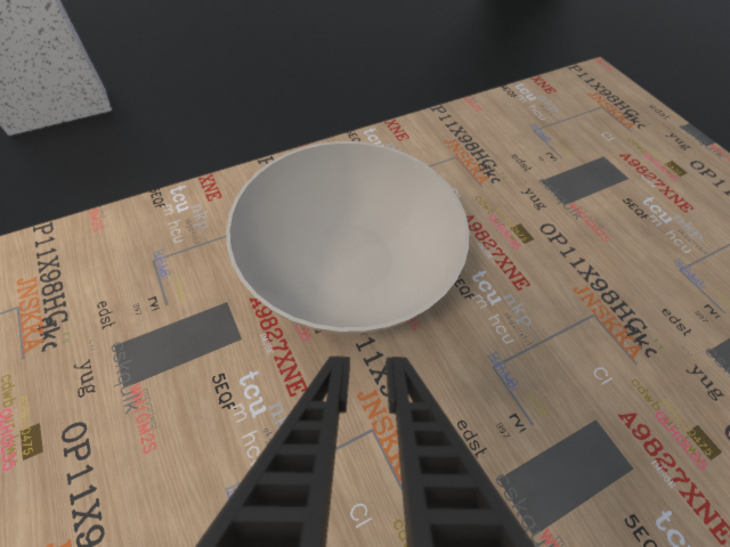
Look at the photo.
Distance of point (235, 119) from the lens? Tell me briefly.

Roughly 159.2 centimetres from the viewpoint.

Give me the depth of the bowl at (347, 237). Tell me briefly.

About 40.1 centimetres from the camera.

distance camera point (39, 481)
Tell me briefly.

28.6 centimetres.

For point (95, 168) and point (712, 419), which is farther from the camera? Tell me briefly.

Point (95, 168) sits farther back.

